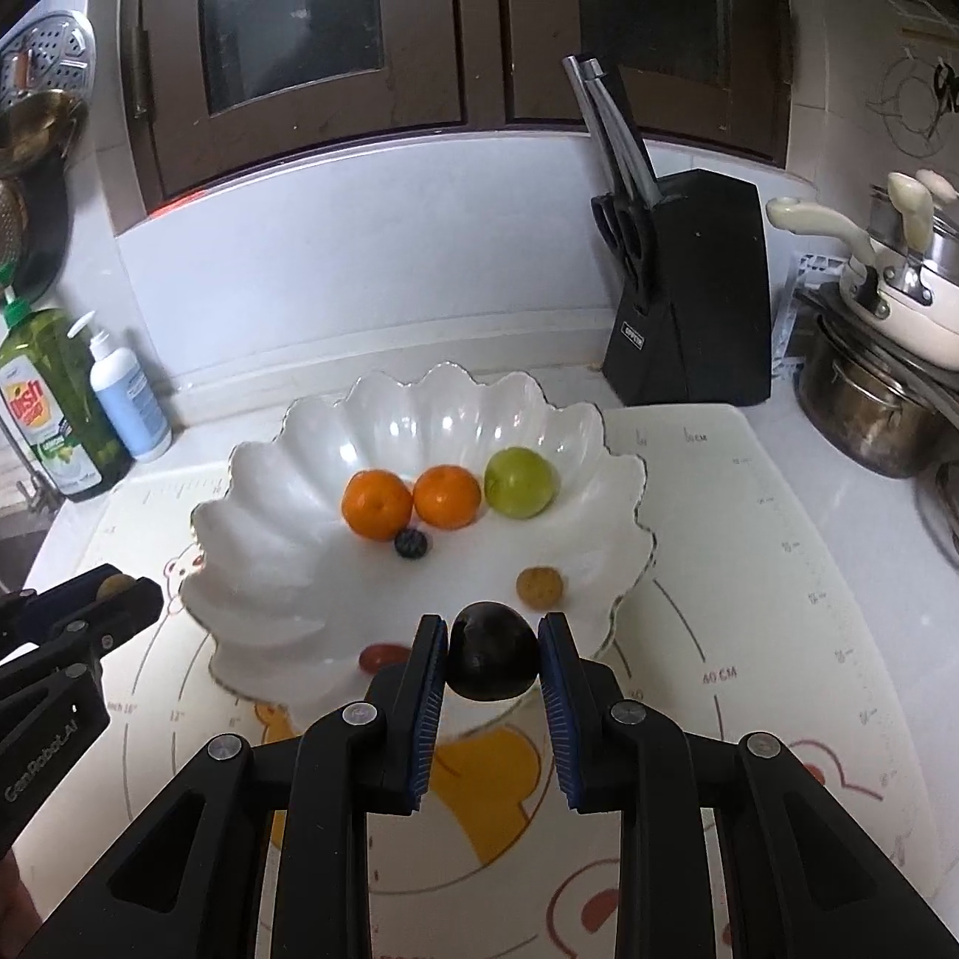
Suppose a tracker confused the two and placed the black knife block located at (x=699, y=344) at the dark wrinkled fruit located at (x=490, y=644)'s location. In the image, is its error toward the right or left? Left.
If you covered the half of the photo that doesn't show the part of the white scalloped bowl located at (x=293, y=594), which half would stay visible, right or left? Left.
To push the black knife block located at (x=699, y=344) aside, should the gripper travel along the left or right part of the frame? Right.
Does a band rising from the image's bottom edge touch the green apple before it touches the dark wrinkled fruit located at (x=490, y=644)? No.
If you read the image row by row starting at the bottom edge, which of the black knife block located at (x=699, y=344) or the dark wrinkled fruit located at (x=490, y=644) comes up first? The dark wrinkled fruit.
